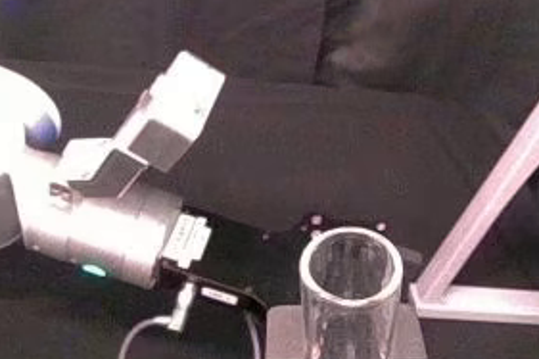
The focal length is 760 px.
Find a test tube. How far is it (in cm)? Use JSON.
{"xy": [348, 265], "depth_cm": 16.0}
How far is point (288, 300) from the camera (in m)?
0.428
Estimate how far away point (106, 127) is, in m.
0.750
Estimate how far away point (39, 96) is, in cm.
46.9
